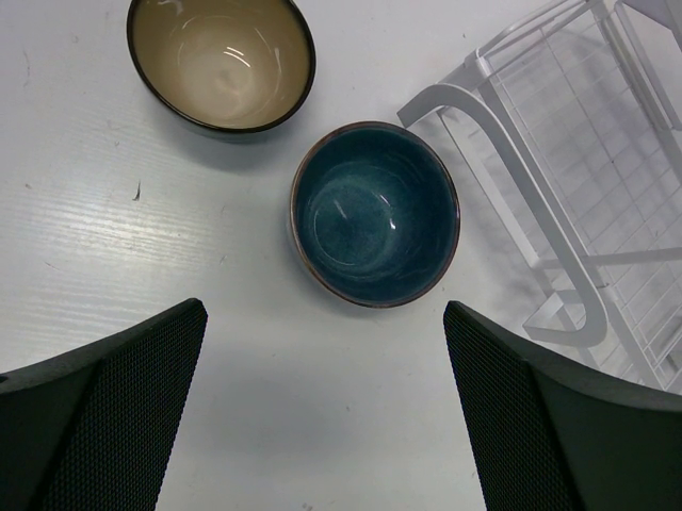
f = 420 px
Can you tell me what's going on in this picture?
Two empty bowls, one dark blue and one beige inside, sit on a white surface beside a white wire rack, with two dark gripper fingers reaching in from the bottom.

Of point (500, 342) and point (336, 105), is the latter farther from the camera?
Yes.

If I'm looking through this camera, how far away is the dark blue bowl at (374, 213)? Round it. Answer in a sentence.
Its depth is about 0.37 meters.

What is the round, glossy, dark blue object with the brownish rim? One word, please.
Bowl

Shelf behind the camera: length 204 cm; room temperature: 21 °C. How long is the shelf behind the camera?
The shelf behind the camera is 204 cm long.

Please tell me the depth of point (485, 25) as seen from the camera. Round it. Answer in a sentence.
Point (485, 25) sits about 0.45 meters away.

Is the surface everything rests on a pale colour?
Yes, it's white.

